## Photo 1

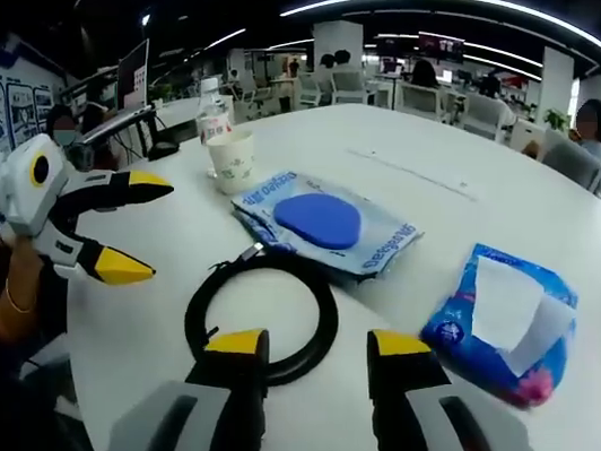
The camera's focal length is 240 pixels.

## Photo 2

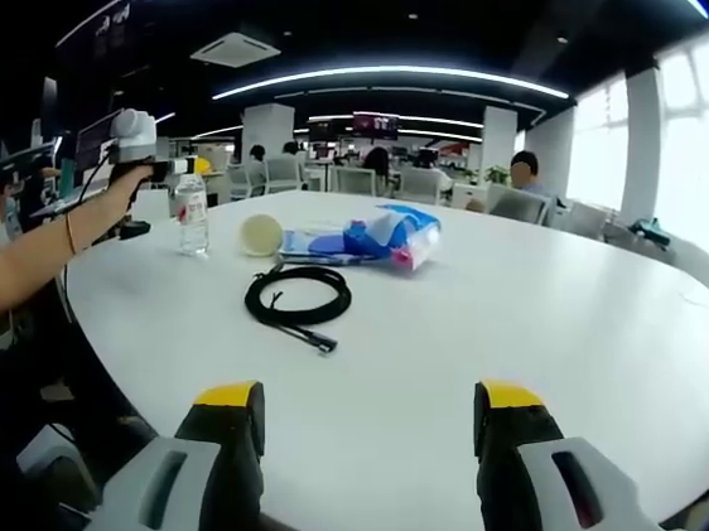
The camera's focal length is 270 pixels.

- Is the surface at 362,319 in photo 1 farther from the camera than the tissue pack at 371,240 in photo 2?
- no
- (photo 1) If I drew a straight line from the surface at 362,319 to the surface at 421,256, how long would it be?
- 10.6 cm
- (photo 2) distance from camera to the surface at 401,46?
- 272.9 cm
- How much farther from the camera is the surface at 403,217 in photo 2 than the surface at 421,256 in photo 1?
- 17.1 cm
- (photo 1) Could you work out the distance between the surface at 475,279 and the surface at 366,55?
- 535.6 cm
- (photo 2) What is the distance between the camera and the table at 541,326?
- 26.7 cm
